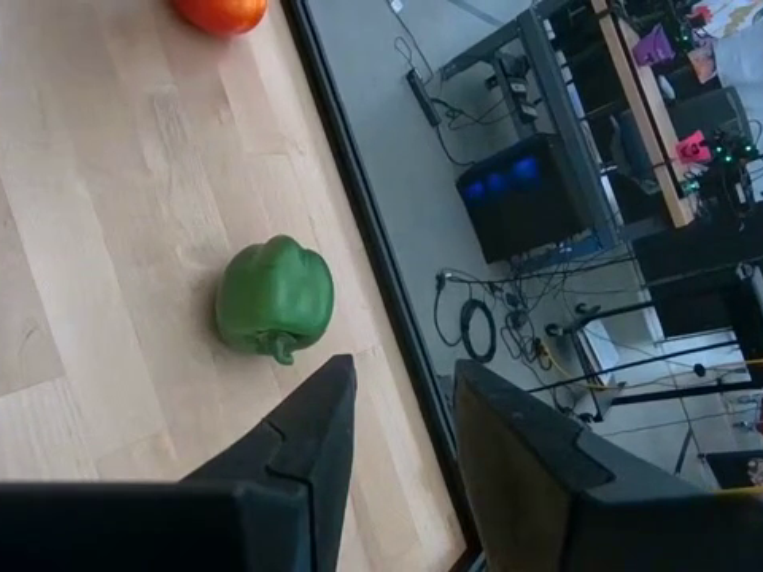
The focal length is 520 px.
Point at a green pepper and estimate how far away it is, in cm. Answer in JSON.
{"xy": [274, 296], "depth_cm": 33.6}
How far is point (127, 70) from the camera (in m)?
0.377
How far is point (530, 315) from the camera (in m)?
2.737
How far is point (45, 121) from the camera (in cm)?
32.2
